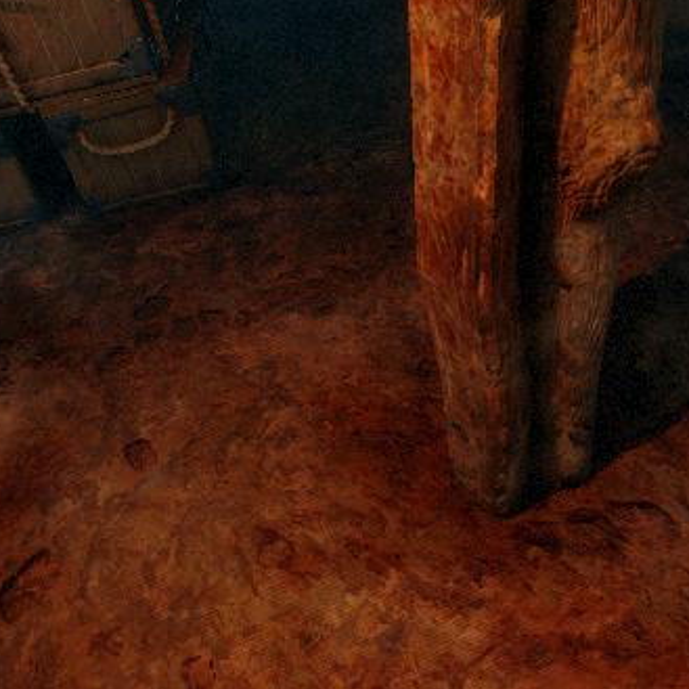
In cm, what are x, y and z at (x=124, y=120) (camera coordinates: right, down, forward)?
(-141, -142, 412)

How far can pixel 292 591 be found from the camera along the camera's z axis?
2289 millimetres

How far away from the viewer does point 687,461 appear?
2547mm

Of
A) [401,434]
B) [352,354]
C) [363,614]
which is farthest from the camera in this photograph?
[352,354]

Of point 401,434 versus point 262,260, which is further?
point 262,260

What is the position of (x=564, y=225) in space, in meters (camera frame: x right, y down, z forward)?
(0.52, -0.29, 1.72)

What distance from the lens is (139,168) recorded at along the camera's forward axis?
4.36 meters

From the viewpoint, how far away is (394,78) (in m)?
5.14

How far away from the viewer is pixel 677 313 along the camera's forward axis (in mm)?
3029

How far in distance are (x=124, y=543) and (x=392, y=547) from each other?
3.42 feet

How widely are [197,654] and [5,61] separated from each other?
11.4 ft

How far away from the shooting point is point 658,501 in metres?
2.43

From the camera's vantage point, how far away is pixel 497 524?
242 centimetres

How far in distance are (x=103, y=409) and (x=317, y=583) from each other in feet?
4.87

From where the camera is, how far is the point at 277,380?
10.3 ft

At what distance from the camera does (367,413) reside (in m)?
2.97

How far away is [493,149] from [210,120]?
3.63 metres

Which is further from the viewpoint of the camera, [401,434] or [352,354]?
[352,354]

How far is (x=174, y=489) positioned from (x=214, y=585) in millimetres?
488

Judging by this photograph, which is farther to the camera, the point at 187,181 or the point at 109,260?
the point at 187,181

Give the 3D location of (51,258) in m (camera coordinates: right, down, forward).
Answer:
(-1.93, -0.56, 4.18)

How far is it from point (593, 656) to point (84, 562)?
1.80 m

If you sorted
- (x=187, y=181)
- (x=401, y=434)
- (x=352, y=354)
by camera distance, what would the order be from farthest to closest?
1. (x=187, y=181)
2. (x=352, y=354)
3. (x=401, y=434)
